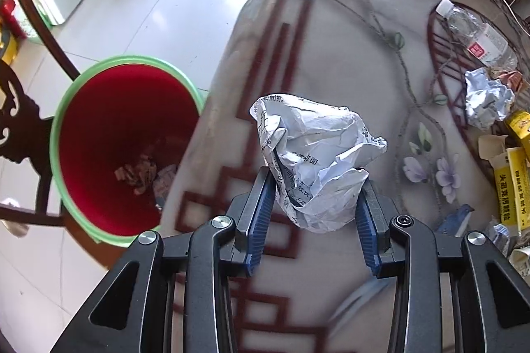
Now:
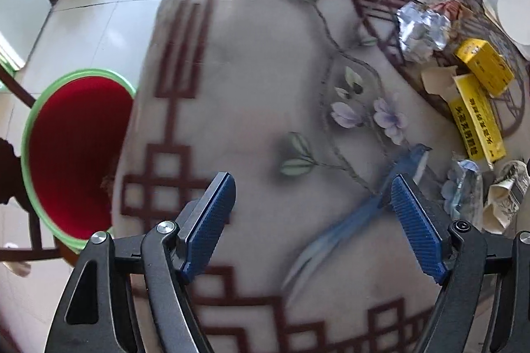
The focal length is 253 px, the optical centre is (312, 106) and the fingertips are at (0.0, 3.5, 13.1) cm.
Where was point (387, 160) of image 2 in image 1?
[439, 216]
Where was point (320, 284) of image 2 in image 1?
[361, 320]
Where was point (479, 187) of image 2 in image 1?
[505, 250]
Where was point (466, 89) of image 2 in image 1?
[515, 162]
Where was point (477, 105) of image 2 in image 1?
[521, 177]
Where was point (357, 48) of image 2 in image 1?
[431, 105]
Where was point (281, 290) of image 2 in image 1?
[327, 322]
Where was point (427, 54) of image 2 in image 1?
[489, 123]
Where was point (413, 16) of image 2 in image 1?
[480, 82]
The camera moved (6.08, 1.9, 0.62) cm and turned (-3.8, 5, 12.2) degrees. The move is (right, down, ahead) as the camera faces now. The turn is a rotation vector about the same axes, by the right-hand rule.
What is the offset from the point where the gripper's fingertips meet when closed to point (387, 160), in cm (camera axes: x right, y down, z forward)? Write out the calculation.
In image 1: (439, 216)
Lens distortion: too large to triangulate
Depth by eye ≈ 23.8 cm
Right of the camera ≈ 7.4 cm
Down from the camera ≈ 5.4 cm
From the fingertips = (right, down, depth) − fingertips = (7.4, 5.4, 23.8) − (0.0, 3.5, 13.1) = (7.4, 1.9, 10.7) cm
Between the fingers? no
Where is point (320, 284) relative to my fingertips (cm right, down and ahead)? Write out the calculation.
In image 1: (361, 320)
Lens distortion: too large to triangulate
Depth by eye ≈ 17.2 cm
Right of the camera ≈ 0.7 cm
Down from the camera ≈ 14.8 cm
From the fingertips = (right, down, depth) − fingertips = (0.7, 14.8, 17.2) − (0.0, 3.5, 13.1) = (0.7, 11.3, 4.1) cm
Between the fingers? no
